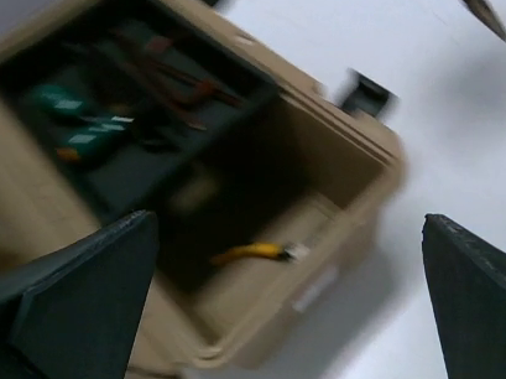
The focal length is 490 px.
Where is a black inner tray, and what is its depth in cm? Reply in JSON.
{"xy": [120, 13], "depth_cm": 58.7}
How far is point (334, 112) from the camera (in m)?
0.44
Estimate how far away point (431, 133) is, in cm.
62.3
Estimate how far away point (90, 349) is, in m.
0.10
